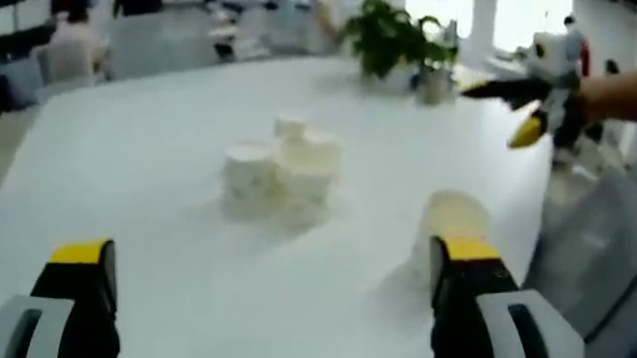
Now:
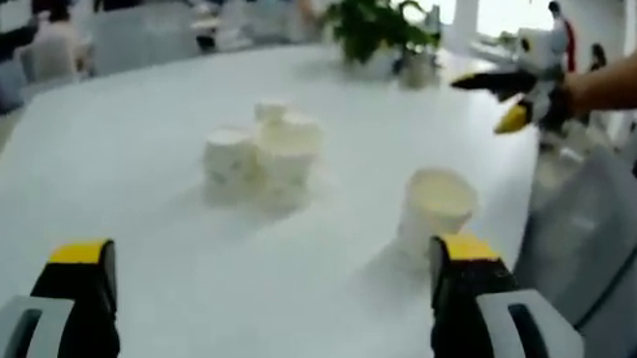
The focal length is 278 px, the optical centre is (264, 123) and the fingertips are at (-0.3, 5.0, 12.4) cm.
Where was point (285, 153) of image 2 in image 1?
[305, 173]
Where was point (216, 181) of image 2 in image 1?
[235, 196]
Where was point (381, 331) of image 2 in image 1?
[387, 346]
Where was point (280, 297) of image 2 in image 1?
[294, 312]
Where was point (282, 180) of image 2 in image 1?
[302, 197]
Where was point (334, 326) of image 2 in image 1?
[344, 341]
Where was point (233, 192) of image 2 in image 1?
[252, 207]
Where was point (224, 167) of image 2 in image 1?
[243, 183]
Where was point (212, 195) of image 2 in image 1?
[230, 210]
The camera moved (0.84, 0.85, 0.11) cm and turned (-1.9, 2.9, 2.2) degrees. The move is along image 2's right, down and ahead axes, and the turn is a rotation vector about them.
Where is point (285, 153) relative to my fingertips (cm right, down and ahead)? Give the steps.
In image 1: (305, 173)
Lens distortion: small
Corrected for the turn = (305, 173) rotated by (1.9, -2.9, -2.2) degrees = (292, 162)
Disparity in y = 162 − 153 = 9 px, too small to triangulate
Estimated depth ≈ 28.8 cm
Right of the camera = (x − centre x) × depth / focal length = (285 − 264) × 28.8 / 278 = 2.2 cm
Down from the camera = (y − centre y) × depth / focal length = (153 − 123) × 28.8 / 278 = 3.1 cm
Offset = (right, down, depth) − fingertips = (2.2, 3.1, 28.8) − (-0.3, 5.0, 12.4) = (2.5, -1.9, 16.4) cm
Is that point where the fingertips would close? no
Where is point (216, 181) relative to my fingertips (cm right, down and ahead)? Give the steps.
In image 1: (235, 196)
Lens distortion: small
Corrected for the turn = (235, 196) rotated by (1.9, -2.9, -2.2) degrees = (224, 188)
Disparity in x = 224 − 216 = 8 px, too small to triangulate
Estimated depth ≈ 32.3 cm
Right of the camera ≈ -5.7 cm
Down from the camera ≈ 6.9 cm
Offset = (right, down, depth) − fingertips = (-5.7, 6.9, 32.3) − (-0.3, 5.0, 12.4) = (-5.4, 1.9, 19.9) cm
Is that point where the fingertips would close? no
